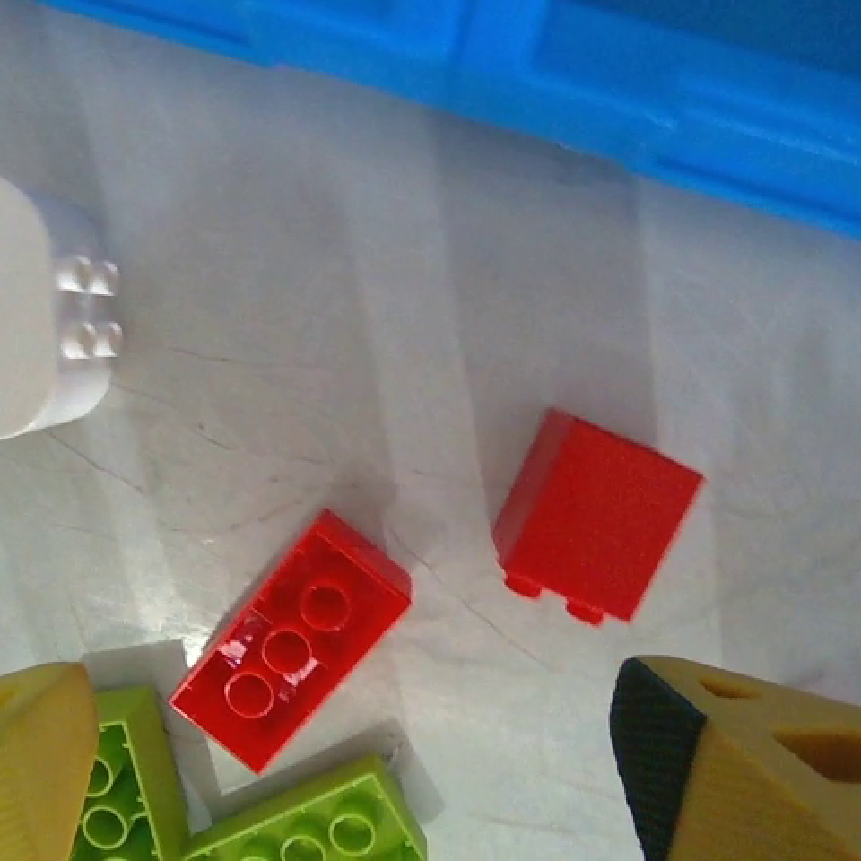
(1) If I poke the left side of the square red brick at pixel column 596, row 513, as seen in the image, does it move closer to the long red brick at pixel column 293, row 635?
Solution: no
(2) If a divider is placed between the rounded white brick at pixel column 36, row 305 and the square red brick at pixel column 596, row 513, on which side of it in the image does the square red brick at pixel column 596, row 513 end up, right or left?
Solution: right
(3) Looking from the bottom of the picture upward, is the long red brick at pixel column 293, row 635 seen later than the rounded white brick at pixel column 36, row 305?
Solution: no
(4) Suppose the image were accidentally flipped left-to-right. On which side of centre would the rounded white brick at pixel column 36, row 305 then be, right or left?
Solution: right
